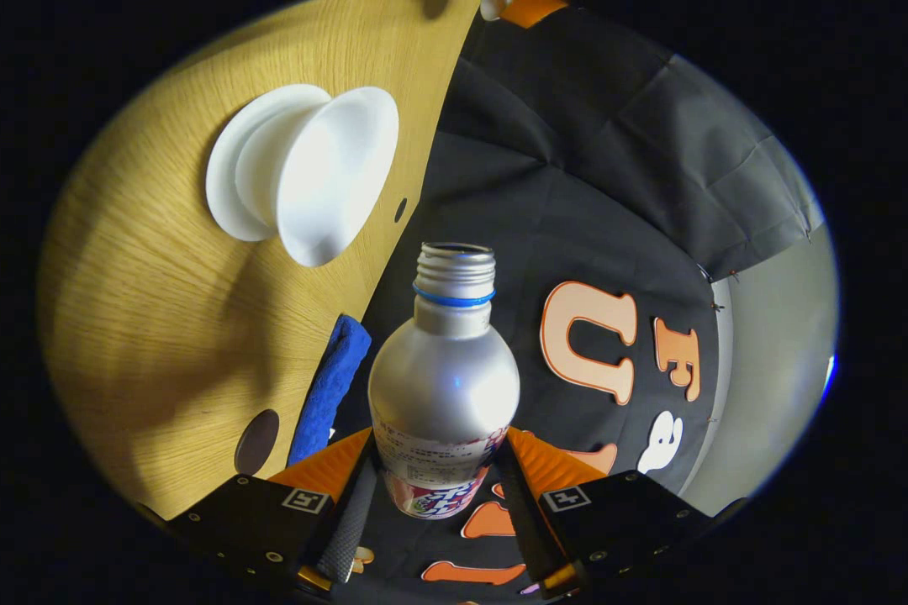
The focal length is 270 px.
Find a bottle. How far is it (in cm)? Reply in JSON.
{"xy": [444, 383], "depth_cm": 8.2}
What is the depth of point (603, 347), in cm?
52.0
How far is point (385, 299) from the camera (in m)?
0.529
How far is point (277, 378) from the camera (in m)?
0.193
